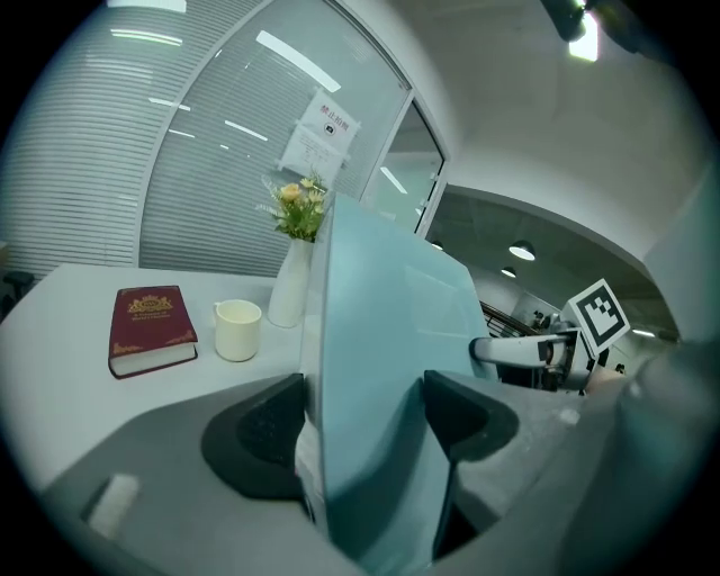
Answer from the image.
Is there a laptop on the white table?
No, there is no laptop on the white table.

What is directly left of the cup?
A dark red book

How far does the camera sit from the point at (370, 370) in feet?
I'd estimate 0.3 ft.

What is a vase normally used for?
Holding flowers

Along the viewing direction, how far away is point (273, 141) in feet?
1.8 ft from the camera.

